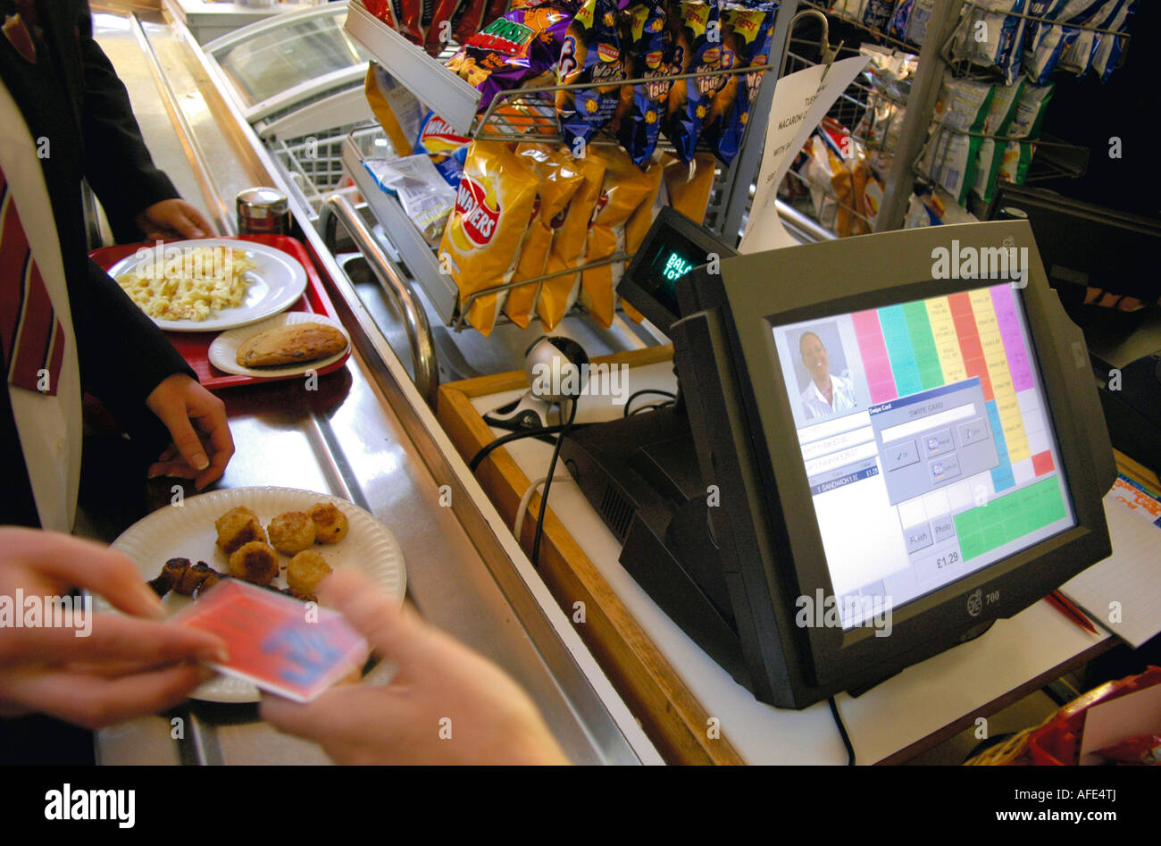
Query: Tell me the distance between the black monitor casing at <778, 472> and the red plastic tray at <204, 339>. Tell me briefly.
Result: Straight line: 70.6 centimeters.
Query: need width of the white ceramic plate at <266, 505>
Tell me briefly.
Result: 23.3 centimeters or so.
Query: Can you tell how far the white ceramic plate at <266, 505> is from the camera? Tell me briefly.
Result: Maybe 78.1 centimeters.
Query: Set the gripper width for the black monitor casing: how wide is it? Tell me briefly.
Result: Something like 29.0 centimeters.
Query: Could you tell me whether the pos touchscreen monitor would fit into a gap 60 centimeters wide?
Result: Yep.
Query: closer to camera: the red plastic tray or the pos touchscreen monitor? Tell me briefly.
Result: The pos touchscreen monitor.
